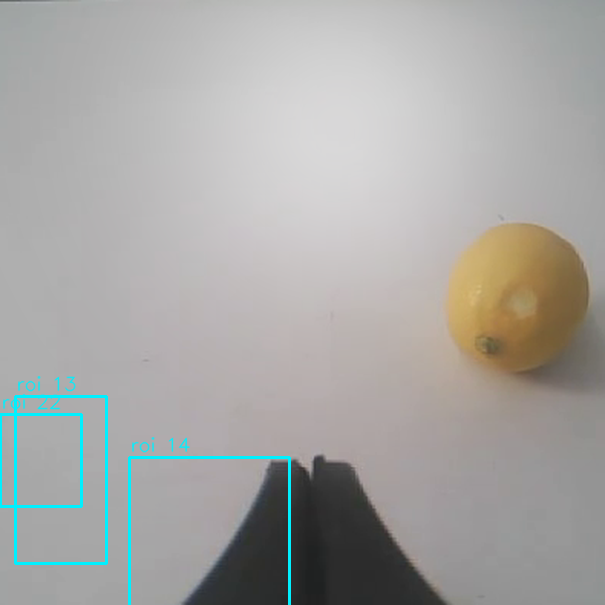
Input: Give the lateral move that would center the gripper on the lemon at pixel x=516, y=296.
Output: That's 81 mm to the right.
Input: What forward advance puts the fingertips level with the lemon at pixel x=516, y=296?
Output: 169 mm along the approach axis.
